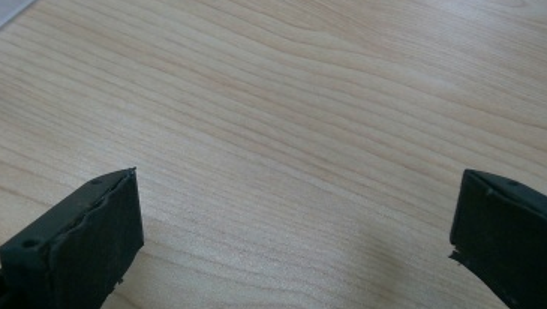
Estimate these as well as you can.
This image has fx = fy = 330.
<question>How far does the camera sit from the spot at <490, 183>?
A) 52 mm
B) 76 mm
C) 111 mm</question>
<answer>B</answer>
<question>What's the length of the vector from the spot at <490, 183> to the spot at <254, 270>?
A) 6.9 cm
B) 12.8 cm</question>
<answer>A</answer>
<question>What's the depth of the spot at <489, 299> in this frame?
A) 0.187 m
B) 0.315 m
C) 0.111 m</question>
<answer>C</answer>
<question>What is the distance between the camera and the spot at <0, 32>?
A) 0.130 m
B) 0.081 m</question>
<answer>A</answer>
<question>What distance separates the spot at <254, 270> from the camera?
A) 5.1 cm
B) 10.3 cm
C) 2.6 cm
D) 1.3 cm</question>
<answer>B</answer>
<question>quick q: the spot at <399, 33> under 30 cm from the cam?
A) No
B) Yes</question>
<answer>B</answer>
